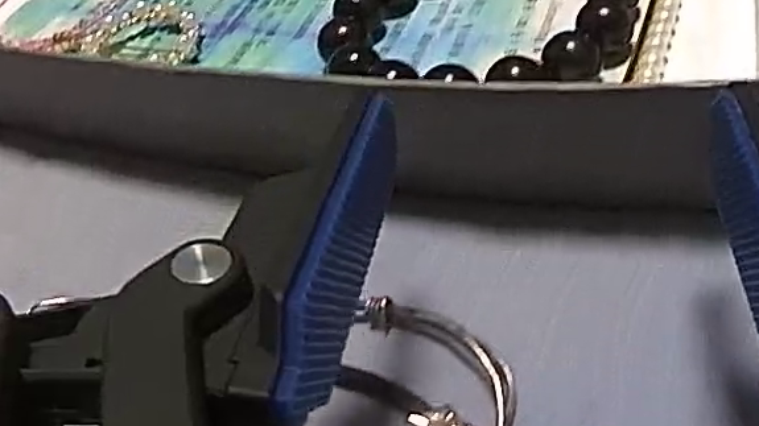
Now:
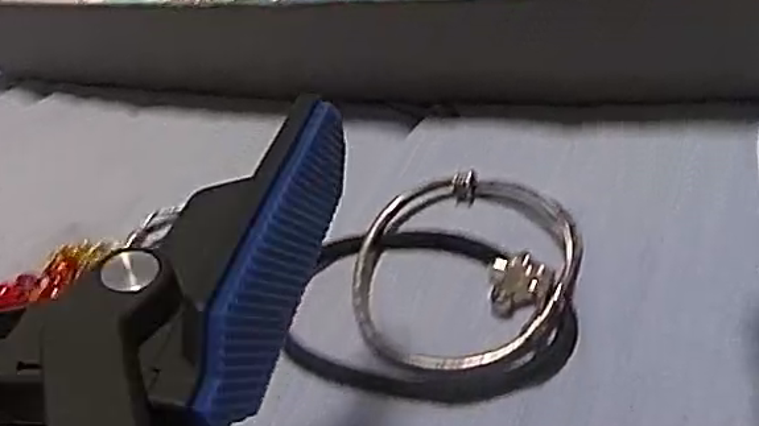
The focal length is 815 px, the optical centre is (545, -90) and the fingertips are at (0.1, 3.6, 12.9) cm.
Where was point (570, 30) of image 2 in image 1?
[511, 131]
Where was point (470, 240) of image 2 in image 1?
[383, 380]
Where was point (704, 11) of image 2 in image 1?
[674, 113]
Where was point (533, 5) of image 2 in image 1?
[476, 100]
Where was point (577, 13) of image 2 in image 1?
[527, 110]
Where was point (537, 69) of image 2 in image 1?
[476, 166]
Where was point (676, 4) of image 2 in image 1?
[643, 106]
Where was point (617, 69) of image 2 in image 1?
[567, 170]
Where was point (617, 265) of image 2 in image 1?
[557, 412]
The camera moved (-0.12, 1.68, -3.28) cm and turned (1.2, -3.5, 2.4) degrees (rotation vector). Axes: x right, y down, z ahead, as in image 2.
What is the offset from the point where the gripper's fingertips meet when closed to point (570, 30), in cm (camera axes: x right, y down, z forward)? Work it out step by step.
Match in image 1: (511, 131)
Lens distortion: small
With the camera's turn undone = (511, 131) rotated by (-1.2, 3.5, -2.4) degrees = (570, 150)
Disparity in y = 150 - 30 = 120 px
Pixels from centre = 150 - (-90) = 240 px
Depth = (focal length · move down - pixels from centre · move ahead) / disparity = (815 · 1.68 - 240 · (-3.28)) / 120 = (1369.2 - (-787.2)) / 120 = 2156.4 / 120 = 18.0 cm
Right of the camera = (x - centre x) · depth / focal length = (570 - 545) · 18.0 / 815 = 0.6 cm
Down from the camera = (y - centre y) · depth / focal length = (30 - (-90)) · 18.0 / 815 = 2.7 cm
Offset = (right, down, depth) - fingertips = (0.6, 2.7, 18.0) - (0.1, 3.6, 12.9) = (0.5, -0.9, 5.1) cm
Would closing now pinch that exact spot? no
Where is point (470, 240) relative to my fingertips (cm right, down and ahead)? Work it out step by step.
Match in image 1: (383, 380)
Lens distortion: too large to triangulate
Estimated depth ≈ 15.5 cm
Right of the camera ≈ -1.5 cm
Down from the camera ≈ 6.7 cm
Offset = (right, down, depth) - fingertips = (-1.5, 6.7, 15.5) - (0.1, 3.6, 12.9) = (-1.6, 3.1, 2.6) cm
Would closing now pinch that exact spot? no
